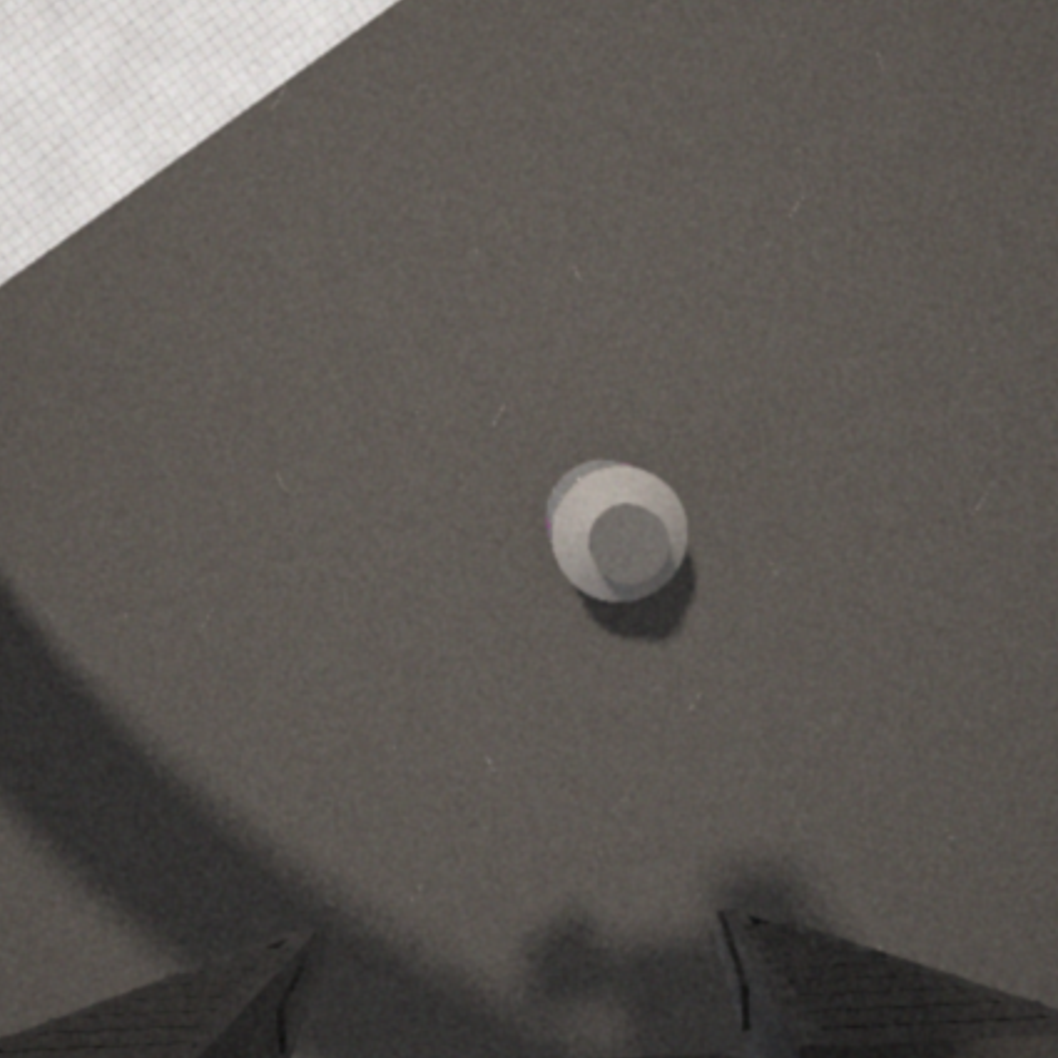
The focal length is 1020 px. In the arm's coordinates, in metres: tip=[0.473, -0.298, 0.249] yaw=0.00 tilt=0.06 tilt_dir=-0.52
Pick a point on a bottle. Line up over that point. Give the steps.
Bottle: at (616, 531)
Where the gripper would land: (514, 593)
Gap right in the picture ≈ 0.041 m
Gap up in the picture ≈ 0.041 m
Picture right, in the arm's axes = (cos(yaw), sin(yaw)) = (cos(0.00), sin(0.00)) = (1.000, 0.000)
Picture up, in the arm's axes = (-sin(yaw), cos(yaw)) = (0.000, 1.000)
Move = gap right · picture right + gap up · picture up = 0.041 · (1.000, 0.000) + 0.041 · (0.000, 1.000) = (0.041, 0.041) m
Goal = tip + move = (0.473, -0.298) + (0.041, 0.041) = (0.514, -0.257) m
Distance to move = √(0.041² + 0.041²) = 0.058 m
Already lined up (within 0.02 m)? 0.058 ≥ 0.02, so no
